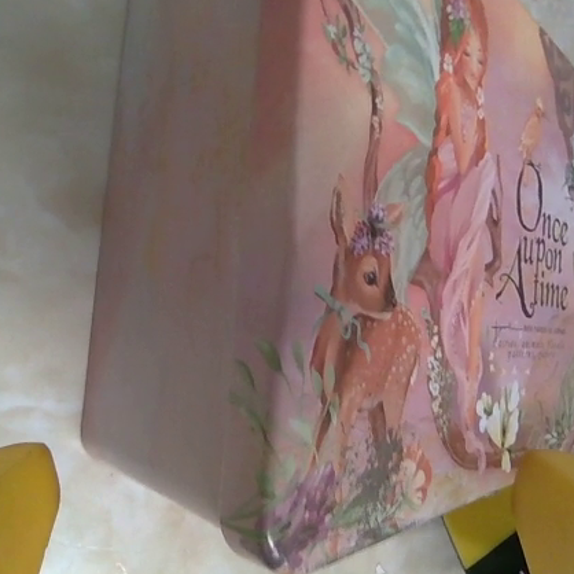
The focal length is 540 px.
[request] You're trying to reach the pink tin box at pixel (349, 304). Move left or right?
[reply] right
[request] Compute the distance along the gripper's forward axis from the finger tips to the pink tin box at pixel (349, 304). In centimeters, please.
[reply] about 4.2cm
